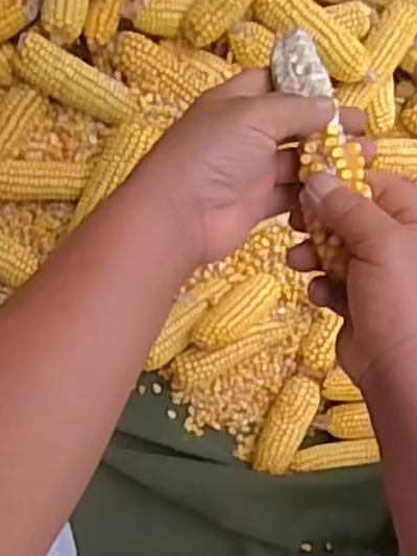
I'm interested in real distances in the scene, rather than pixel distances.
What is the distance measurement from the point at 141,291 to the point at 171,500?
0.497 meters

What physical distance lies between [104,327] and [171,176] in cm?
8.4

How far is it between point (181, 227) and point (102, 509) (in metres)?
0.481

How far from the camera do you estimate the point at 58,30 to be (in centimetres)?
75.1

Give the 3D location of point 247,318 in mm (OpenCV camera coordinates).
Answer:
(40, 44, 778)

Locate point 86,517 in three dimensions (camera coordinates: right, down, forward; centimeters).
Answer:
(-12.8, 25.0, 73.1)

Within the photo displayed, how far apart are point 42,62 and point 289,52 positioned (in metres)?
0.378

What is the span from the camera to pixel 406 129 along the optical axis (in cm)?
90.4

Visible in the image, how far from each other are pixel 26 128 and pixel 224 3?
235 mm

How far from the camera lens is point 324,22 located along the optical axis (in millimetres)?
782

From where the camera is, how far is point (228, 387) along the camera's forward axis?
2.688 feet

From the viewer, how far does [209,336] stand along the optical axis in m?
0.760

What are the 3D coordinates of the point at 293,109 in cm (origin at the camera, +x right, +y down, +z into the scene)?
(4.1, -8.3, 38.2)

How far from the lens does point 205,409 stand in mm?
816

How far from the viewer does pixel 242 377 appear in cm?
82.3

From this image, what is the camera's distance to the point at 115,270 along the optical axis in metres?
0.323

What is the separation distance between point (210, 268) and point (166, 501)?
0.855 ft

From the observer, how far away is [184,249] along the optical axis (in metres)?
0.360
